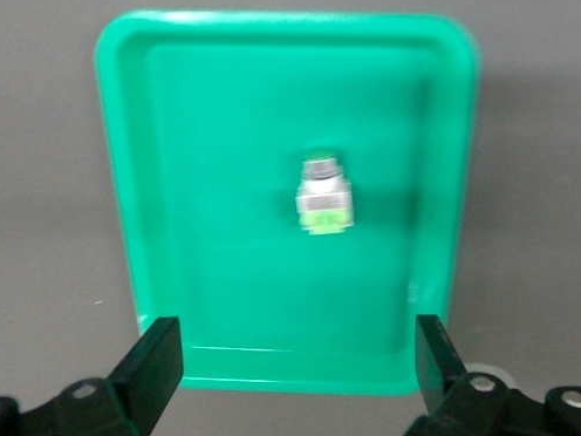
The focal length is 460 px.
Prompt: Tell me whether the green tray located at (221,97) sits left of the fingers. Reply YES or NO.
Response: YES

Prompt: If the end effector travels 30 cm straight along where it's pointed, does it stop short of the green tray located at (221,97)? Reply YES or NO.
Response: NO

